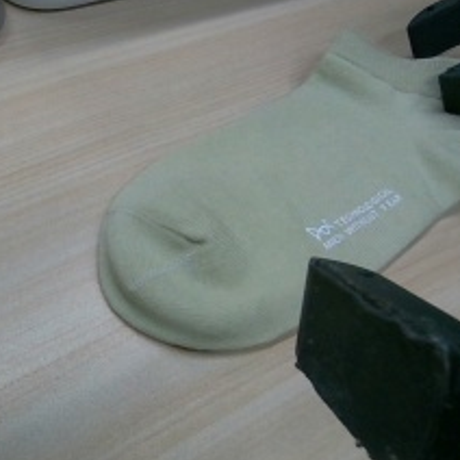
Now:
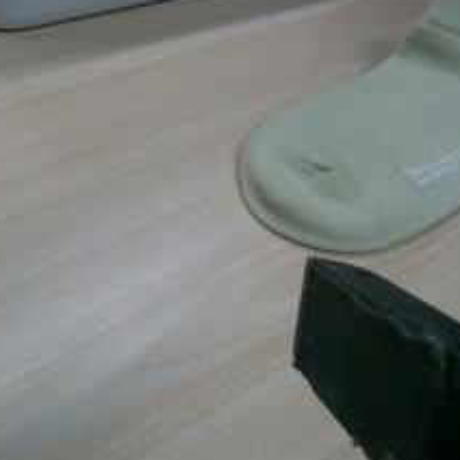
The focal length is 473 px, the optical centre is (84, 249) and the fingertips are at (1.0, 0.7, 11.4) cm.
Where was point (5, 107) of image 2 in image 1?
[44, 88]
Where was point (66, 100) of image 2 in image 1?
[104, 81]
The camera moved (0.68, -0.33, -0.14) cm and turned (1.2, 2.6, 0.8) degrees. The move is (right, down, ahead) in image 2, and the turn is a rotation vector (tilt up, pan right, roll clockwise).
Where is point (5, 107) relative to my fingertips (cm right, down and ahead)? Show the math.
Match in image 1: (44, 88)
Lens distortion: small
With the camera's turn undone = (44, 88) rotated by (-1.2, -2.6, -0.8) degrees = (20, 99)
Parallax in x = 20 - 5 = 15 px
Pixels from centre = 20 - 84 = -64 px
Depth = (focal length × move right - pixels from centre × move ahead) / parallax = (473 × 0.68 - (-64) × (-0.14)) / 15 = (321.64 - 8.96) / 15 = 312.68 / 15 = 20.8 cm
Right of the camera = (x - centre x) × depth / focal length = (5 - 84) × 20.8 / 473 = -3.5 cm
Down from the camera = (y - centre y) × depth / focal length = (107 - 249) × 20.8 / 473 = -6.2 cm
From the fingertips = (right, down, depth) - fingertips = (-3.5, -6.2, 20.8) - (1.0, 0.7, 11.4) = (-4.5, -6.9, 9.4) cm
Between the fingers? no
